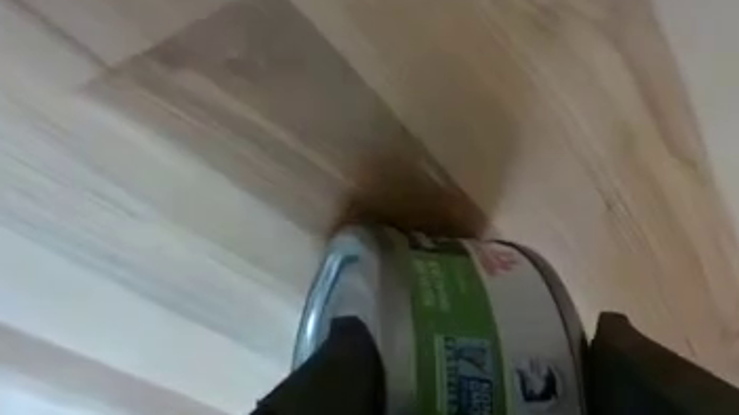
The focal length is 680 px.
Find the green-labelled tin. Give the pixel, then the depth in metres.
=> (483,386), 0.09 meters
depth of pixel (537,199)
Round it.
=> roughly 0.13 meters
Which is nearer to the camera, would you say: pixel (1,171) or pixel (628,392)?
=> pixel (628,392)
